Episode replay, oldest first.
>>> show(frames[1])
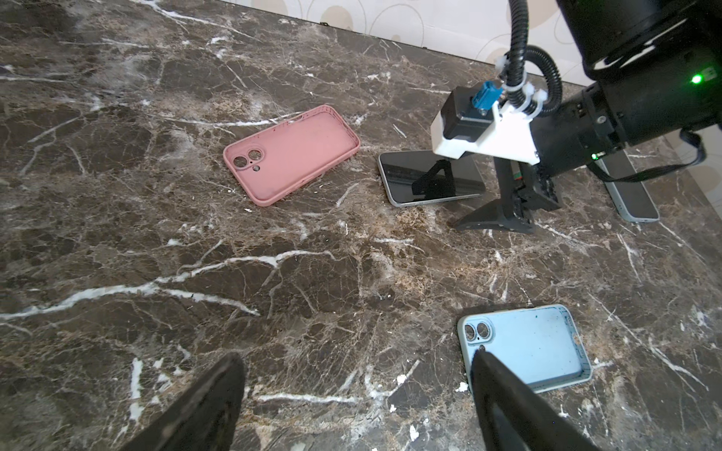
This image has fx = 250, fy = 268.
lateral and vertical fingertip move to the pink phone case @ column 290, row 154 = Left 2.9 in / up 1.0 in
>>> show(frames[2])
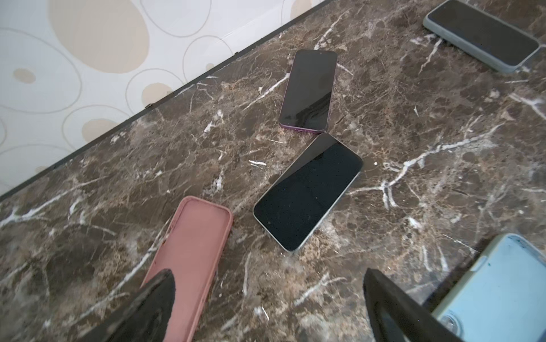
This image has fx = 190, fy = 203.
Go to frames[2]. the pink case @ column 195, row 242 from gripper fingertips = 6.8 in
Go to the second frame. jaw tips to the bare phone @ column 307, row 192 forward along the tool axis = 5.5 in
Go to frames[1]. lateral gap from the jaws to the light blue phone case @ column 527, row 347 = Right 7.3 in
